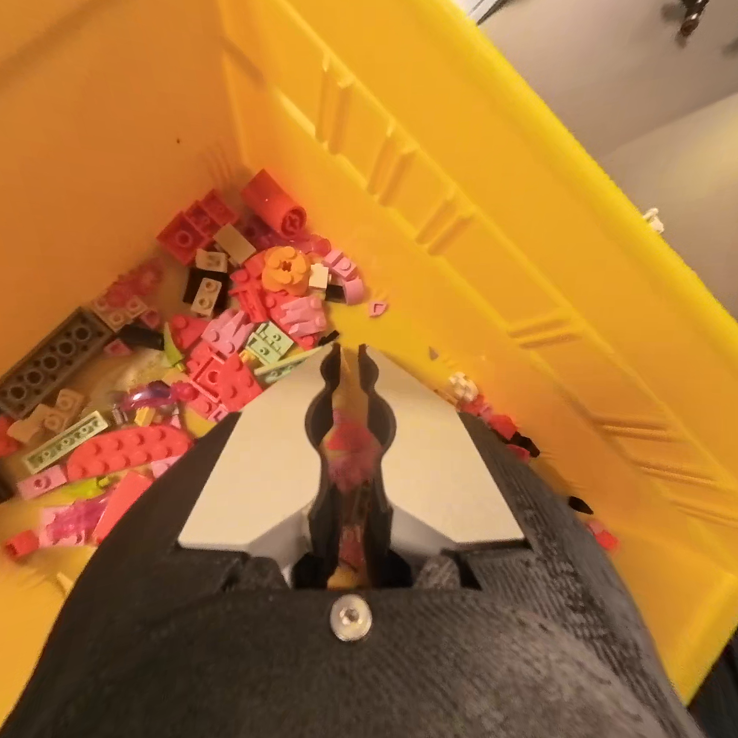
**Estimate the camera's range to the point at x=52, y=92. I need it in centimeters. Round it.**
8 centimeters.

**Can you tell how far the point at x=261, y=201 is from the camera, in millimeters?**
146 millimeters from the camera.

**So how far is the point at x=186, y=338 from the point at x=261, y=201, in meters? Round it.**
They're about 0.07 meters apart.

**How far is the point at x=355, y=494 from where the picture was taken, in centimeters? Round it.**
Roughly 16 centimeters from the viewpoint.

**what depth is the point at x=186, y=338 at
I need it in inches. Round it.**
Approximately 6 inches.

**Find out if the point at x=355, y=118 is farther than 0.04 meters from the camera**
yes

